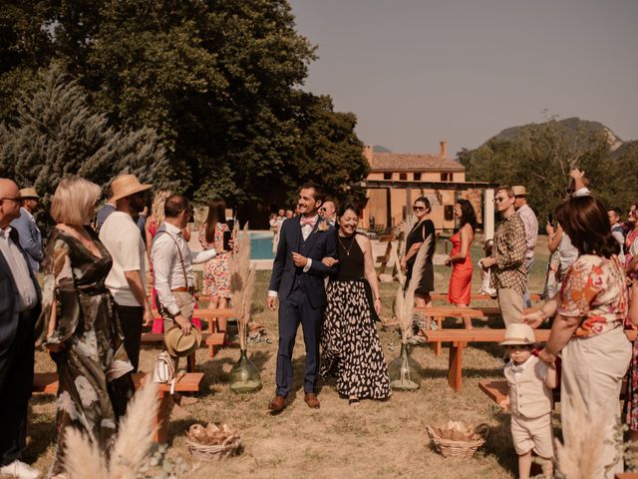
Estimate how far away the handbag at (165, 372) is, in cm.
470.3
